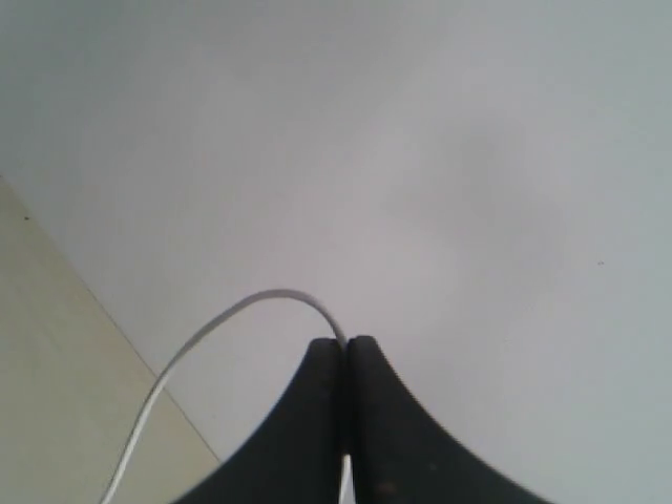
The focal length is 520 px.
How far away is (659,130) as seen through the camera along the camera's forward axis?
0.409m

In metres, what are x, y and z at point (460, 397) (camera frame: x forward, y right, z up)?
(0.523, 0.127, -0.167)

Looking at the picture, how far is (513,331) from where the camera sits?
1.602 feet

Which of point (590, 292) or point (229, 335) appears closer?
point (590, 292)

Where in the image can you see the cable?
(222, 321)

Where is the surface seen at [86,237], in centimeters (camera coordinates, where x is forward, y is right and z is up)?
(82.0, -39.0, -1.0)

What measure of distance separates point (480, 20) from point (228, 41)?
0.992 ft

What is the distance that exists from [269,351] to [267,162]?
23.4cm

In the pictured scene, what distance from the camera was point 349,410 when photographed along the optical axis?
0.104 metres

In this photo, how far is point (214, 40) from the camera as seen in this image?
0.632m

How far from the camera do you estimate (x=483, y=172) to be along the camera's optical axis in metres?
0.483

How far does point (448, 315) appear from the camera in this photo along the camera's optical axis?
1.703 feet

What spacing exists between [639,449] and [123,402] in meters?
0.622

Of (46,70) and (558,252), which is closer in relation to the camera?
(558,252)

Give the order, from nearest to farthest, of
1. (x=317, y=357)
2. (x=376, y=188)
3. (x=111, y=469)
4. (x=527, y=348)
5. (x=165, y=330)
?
1. (x=317, y=357)
2. (x=527, y=348)
3. (x=376, y=188)
4. (x=111, y=469)
5. (x=165, y=330)

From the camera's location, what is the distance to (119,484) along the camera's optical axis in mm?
634

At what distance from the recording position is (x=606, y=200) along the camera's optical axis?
435mm

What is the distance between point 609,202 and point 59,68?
2.559 ft
